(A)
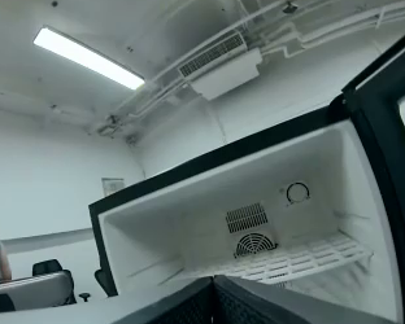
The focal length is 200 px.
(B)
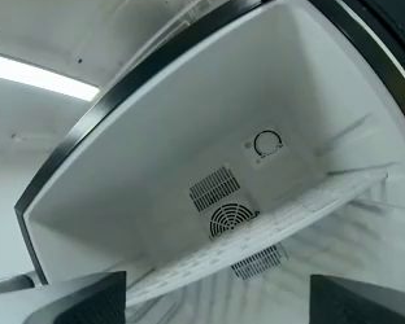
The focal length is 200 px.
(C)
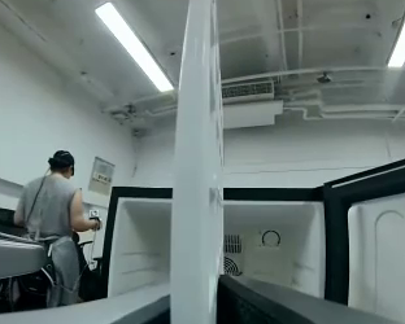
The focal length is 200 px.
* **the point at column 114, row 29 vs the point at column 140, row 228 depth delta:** 1.17 m
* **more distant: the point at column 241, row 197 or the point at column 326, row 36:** the point at column 326, row 36
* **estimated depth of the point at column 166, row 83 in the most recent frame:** 2.27 m
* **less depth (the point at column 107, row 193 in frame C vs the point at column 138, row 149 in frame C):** the point at column 107, row 193 in frame C
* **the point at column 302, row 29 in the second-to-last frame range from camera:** 0.13 m
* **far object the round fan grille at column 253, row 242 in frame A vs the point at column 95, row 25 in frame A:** the point at column 95, row 25 in frame A
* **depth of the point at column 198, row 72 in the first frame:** 2.40 m
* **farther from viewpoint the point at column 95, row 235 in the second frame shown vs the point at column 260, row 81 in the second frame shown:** the point at column 95, row 235 in the second frame shown
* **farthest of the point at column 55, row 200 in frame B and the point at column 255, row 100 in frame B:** the point at column 255, row 100 in frame B
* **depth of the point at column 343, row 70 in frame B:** 0.12 m
